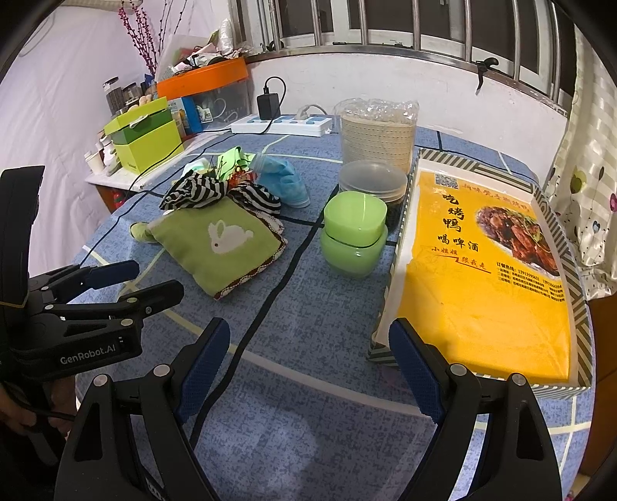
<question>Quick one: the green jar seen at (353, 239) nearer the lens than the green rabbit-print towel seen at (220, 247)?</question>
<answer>yes</answer>
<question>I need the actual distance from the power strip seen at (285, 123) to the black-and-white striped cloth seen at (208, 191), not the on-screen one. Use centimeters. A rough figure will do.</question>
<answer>approximately 35 centimeters</answer>
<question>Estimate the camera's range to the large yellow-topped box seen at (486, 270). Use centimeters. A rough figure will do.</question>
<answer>approximately 19 centimeters</answer>
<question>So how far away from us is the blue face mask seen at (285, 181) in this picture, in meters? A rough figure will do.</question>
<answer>approximately 0.26 meters</answer>
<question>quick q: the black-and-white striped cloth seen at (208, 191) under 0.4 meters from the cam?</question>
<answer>yes</answer>
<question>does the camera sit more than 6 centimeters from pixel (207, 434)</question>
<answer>yes</answer>
